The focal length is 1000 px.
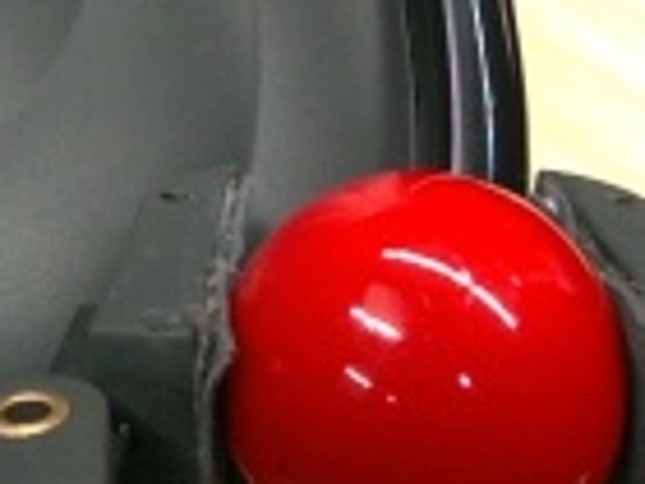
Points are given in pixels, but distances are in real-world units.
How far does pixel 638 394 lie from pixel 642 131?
0.789 feet

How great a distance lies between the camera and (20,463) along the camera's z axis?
0.216 feet

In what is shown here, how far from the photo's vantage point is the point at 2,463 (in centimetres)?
6.6

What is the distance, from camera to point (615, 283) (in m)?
0.089

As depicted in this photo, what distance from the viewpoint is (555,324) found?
0.082 m

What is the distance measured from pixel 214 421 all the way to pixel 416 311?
1.8cm

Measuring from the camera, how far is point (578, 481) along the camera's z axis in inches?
3.21

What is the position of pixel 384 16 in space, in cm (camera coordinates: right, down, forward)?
(1.0, -3.7, 16.1)

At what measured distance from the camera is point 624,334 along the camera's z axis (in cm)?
8.6

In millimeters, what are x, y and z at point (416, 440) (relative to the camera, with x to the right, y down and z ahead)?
(7, 15, 78)

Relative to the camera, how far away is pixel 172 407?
0.078m

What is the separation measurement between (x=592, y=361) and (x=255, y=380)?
0.027m

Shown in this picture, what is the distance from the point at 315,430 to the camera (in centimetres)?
8.0

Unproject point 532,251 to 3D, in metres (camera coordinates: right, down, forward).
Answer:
(0.018, 0.001, 0.086)

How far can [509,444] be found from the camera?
0.078 m
